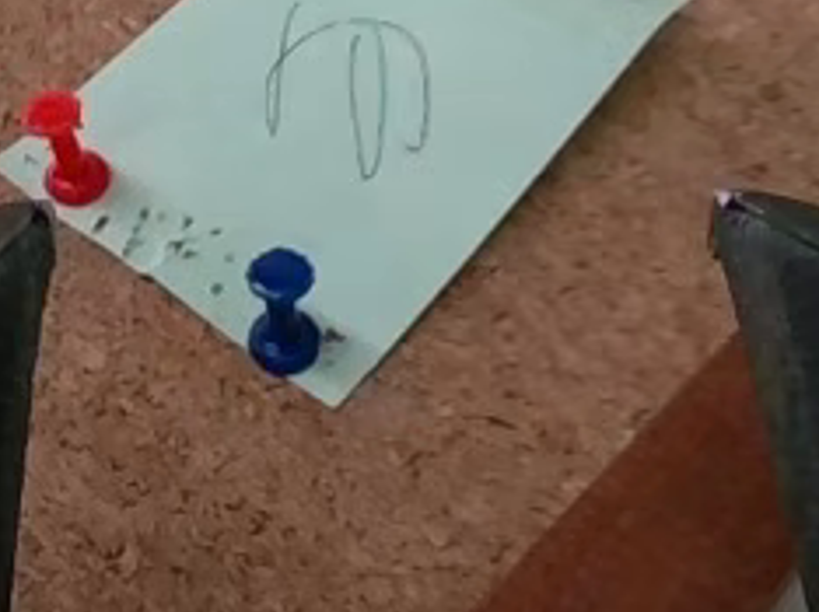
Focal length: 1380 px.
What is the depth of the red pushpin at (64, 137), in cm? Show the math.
True size: about 1.3 cm
Endpoints: (49, 90), (86, 203)
Apparent size = sqrt((86 - 49)^2 + (203 - 90)^2) = 119 px
Depth = focal length * true size / apparent size = 1380 * 1.3 / 119 = 15.1 cm
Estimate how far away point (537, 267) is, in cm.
14.8
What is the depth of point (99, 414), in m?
0.135
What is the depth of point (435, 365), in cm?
13.9
